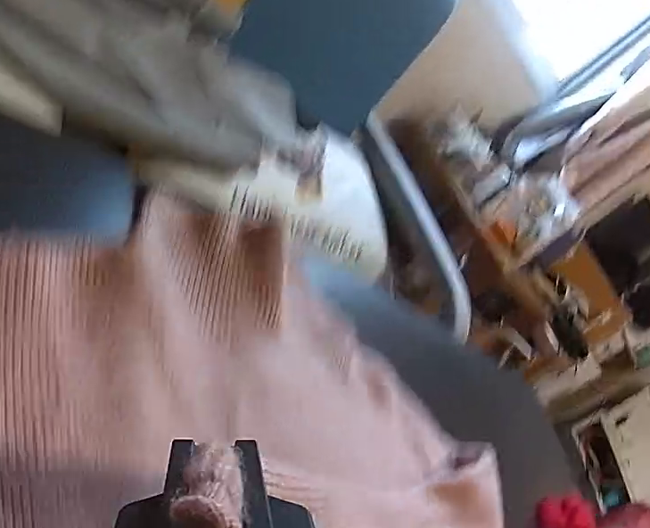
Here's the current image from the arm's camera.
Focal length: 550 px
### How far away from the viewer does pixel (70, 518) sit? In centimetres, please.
15.4

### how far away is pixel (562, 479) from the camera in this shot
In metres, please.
0.768

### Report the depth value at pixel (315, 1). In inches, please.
33.3

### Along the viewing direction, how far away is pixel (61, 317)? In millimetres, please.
198

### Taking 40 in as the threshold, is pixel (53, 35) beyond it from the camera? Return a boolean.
false

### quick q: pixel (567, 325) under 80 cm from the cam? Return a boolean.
false

